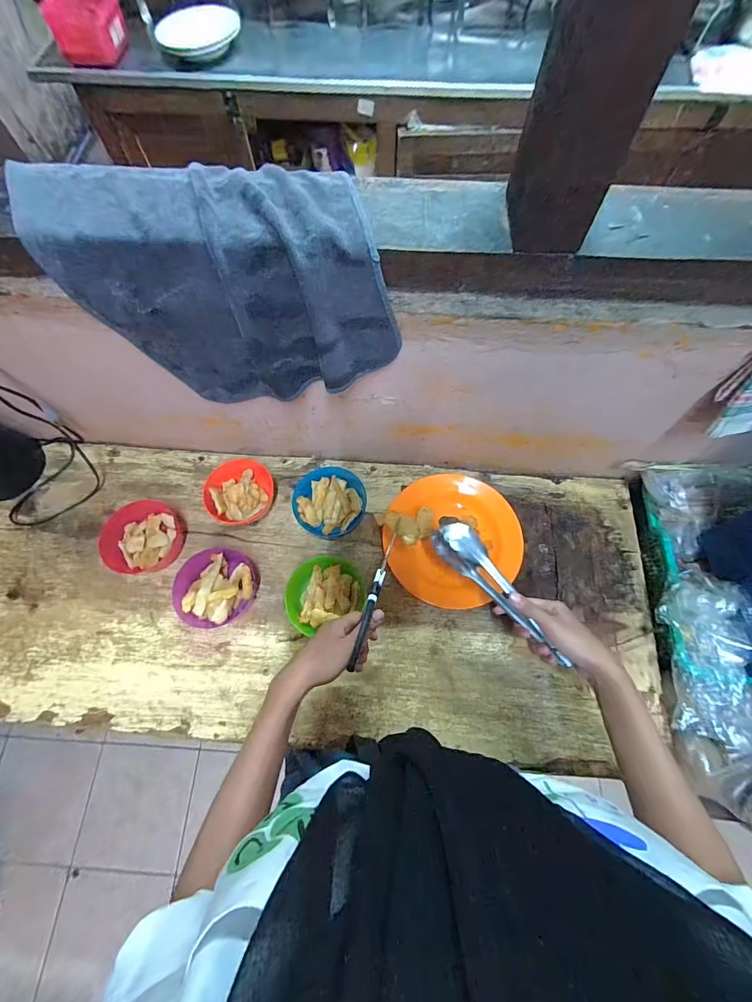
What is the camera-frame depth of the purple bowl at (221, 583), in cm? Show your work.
Edge pixels: (171, 588), (258, 588)
True span across the line of sight ~ 13.1 cm
Span in the image = 258 - 171 = 87 px
Focal length ~ 390 px
Depth = focal length * true span / span in the image = 390 * 13.1 / 87 = 58.7 cm
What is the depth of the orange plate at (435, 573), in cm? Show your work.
Edge pixels: (457, 473), (457, 611)
True span across the line of sight ~ 21.9 cm
Span in the image = 611 - 473 = 138 px
Depth = focal length * true span / span in the image = 390 * 21.9 / 138 = 61.9 cm
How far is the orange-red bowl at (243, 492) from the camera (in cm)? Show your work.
Edge pixels: (202, 492), (275, 492)
True span across the line of sight ~ 12.0 cm
Span in the image = 275 - 202 = 73 px
Depth = focal length * true span / span in the image = 390 * 12.0 / 73 = 64.1 cm
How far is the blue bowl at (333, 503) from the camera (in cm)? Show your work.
Edge pixels: (290, 503), (367, 503)
True span across the line of sight ~ 12.6 cm
Span in the image = 367 - 290 = 77 px
Depth = focal length * true span / span in the image = 390 * 12.6 / 77 = 63.8 cm
